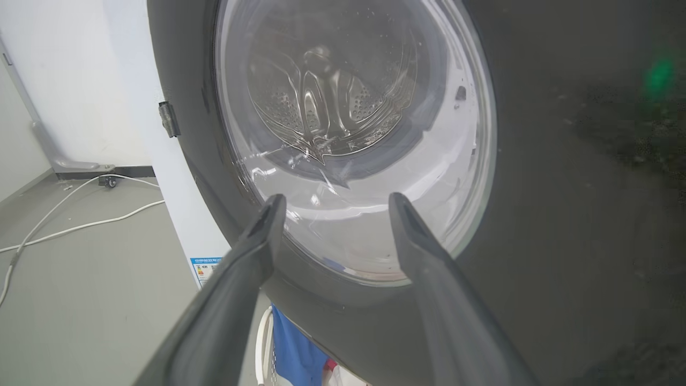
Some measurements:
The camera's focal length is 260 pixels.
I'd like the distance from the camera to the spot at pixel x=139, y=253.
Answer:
Around 74.1 cm.
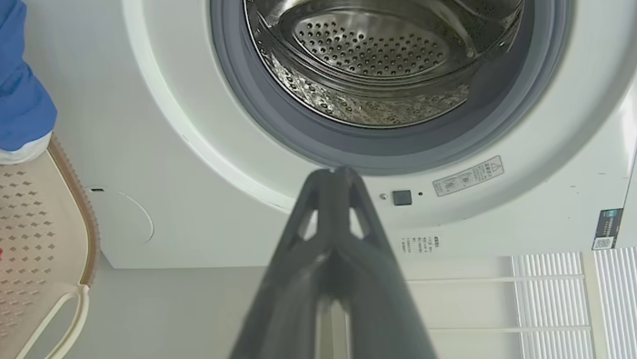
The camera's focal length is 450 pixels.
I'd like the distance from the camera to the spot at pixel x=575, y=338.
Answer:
Around 171.6 cm.
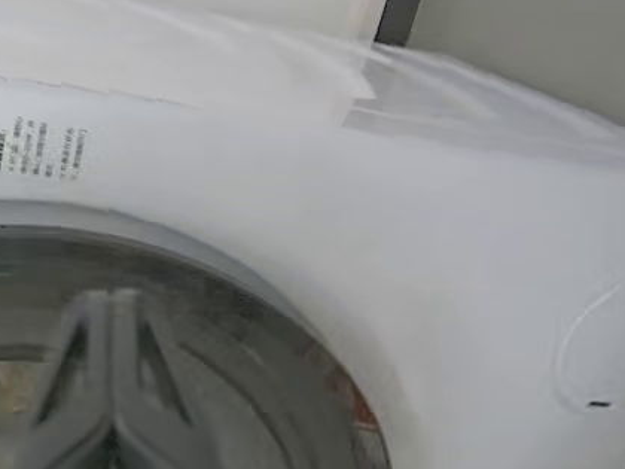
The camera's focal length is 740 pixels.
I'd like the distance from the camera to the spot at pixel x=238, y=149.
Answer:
Around 40.4 cm.
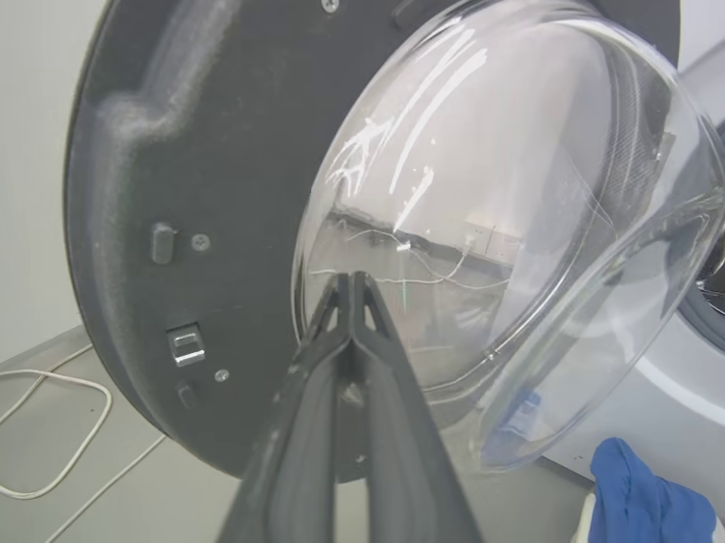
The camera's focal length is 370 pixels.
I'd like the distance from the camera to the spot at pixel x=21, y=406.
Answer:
Around 70.7 cm.
